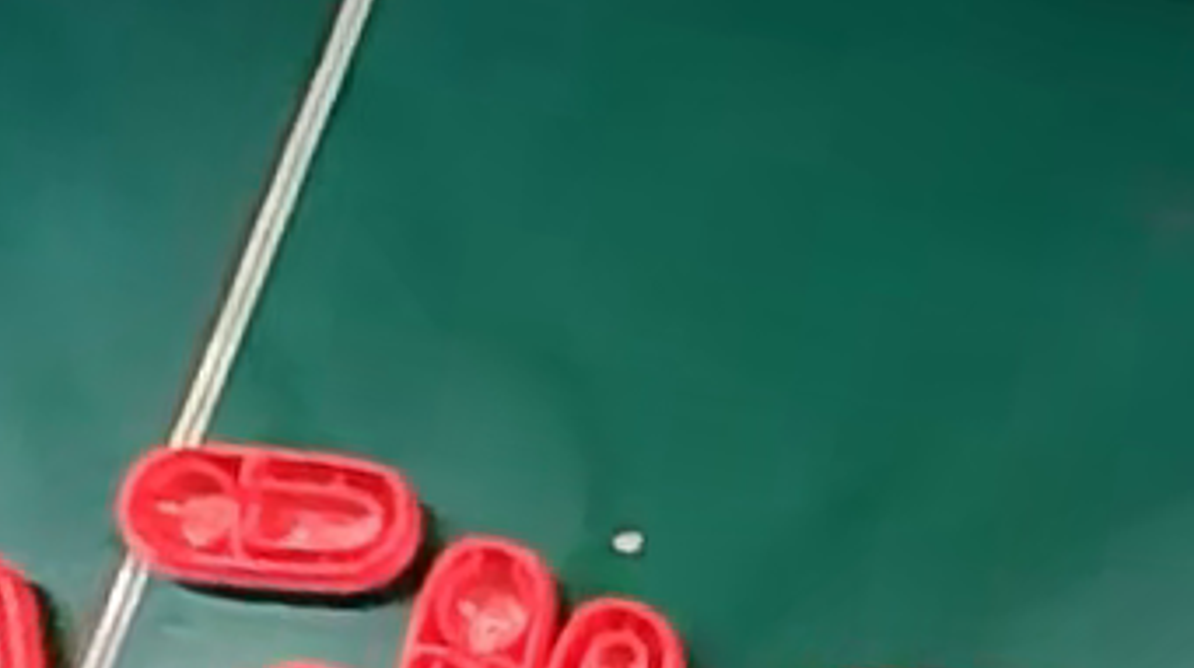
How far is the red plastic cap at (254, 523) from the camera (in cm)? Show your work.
Edges: (117, 511), (427, 536)
Actual span ≈ 3.7 cm
Apparent span = sqrt((427 - 117)^2 + (536 - 511)^2) = 311 px
Focal length ≈ 2160 px
Depth = focal length * actual span / apparent span = 2160 * 3.7 / 311 = 25.7 cm
